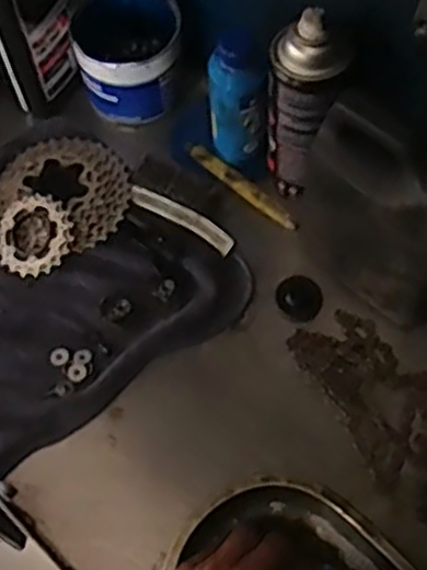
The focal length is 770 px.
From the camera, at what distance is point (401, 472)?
596 millimetres

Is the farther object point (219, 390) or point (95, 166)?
point (95, 166)

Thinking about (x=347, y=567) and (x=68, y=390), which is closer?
(x=347, y=567)

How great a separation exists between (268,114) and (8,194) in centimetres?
24.9

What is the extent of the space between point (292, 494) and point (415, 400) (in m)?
0.130

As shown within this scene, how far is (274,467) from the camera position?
1.965 ft

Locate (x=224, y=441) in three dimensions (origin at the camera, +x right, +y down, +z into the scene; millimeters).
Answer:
(9, 123, 609)

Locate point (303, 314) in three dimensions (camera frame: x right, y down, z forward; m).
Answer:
(0.077, 0.025, 0.656)

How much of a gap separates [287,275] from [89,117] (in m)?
0.260

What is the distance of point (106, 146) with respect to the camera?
0.749 meters

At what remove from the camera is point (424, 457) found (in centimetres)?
60.1

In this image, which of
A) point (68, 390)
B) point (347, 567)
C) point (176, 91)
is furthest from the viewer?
point (176, 91)

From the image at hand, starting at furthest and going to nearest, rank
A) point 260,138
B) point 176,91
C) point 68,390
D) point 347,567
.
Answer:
point 176,91 > point 260,138 > point 68,390 > point 347,567

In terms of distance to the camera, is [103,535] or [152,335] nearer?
[103,535]

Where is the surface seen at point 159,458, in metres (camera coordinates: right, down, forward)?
(-0.042, 0.135, 0.604)

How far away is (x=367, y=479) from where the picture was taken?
594mm

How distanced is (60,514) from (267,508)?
0.155 meters

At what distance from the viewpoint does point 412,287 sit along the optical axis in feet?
1.937

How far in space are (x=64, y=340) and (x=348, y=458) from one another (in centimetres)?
25.1

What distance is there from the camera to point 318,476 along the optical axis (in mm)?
597

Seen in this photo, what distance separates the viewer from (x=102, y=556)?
567mm

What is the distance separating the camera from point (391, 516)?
58.2cm

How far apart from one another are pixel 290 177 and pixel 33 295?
246 millimetres
